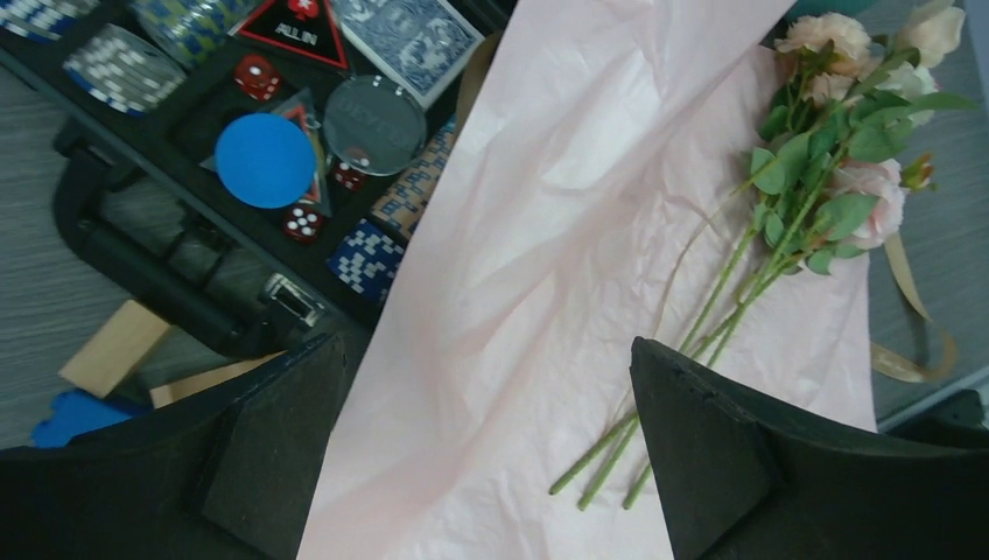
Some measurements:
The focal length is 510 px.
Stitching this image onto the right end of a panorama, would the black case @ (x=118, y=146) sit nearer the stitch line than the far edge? yes
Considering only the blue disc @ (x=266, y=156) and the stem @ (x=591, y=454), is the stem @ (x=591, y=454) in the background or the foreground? the background
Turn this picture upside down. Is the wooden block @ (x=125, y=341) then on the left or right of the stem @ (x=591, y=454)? right
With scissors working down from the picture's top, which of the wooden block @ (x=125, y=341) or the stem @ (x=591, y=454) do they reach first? the wooden block
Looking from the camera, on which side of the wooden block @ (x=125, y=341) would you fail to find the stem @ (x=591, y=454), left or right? left
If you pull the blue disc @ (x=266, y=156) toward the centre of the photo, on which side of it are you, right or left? right
